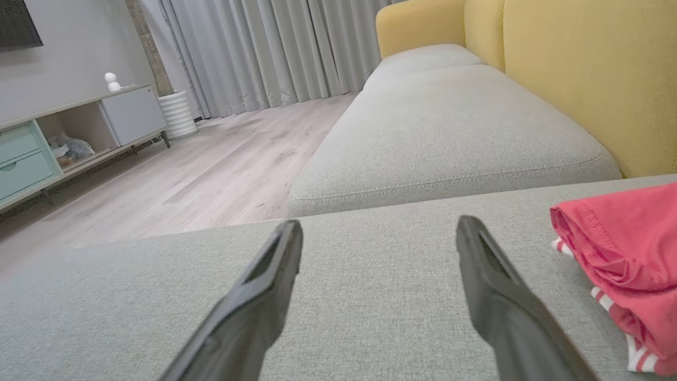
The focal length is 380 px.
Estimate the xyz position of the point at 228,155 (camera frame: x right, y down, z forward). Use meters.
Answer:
(-0.677, -0.214, 2.442)

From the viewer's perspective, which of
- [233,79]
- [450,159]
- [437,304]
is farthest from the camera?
[233,79]

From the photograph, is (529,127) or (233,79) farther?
(233,79)

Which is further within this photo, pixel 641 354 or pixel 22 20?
pixel 22 20

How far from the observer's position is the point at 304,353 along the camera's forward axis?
0.825 ft

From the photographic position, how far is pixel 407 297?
27.5 cm

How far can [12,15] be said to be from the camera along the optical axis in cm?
231.3

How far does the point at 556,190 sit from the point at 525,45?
0.898 metres

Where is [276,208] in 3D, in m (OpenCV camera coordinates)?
(-0.240, 0.070, 1.511)

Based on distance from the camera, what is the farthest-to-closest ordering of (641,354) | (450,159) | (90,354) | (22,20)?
(22,20)
(450,159)
(90,354)
(641,354)

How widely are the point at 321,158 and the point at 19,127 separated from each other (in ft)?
6.638

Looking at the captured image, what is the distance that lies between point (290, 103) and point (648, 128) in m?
3.561

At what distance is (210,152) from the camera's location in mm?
2629

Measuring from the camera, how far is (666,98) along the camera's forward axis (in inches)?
18.15

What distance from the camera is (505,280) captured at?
0.265 ft

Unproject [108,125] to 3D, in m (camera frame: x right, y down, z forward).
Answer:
(-1.452, -0.410, 2.547)

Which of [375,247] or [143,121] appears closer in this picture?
[375,247]

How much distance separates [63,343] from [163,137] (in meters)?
3.067

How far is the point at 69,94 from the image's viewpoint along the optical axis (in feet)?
8.864

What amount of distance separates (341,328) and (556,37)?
2.849ft

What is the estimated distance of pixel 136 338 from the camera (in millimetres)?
317

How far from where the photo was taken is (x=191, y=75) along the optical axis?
12.923 feet

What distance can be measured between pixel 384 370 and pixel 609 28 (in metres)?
0.655
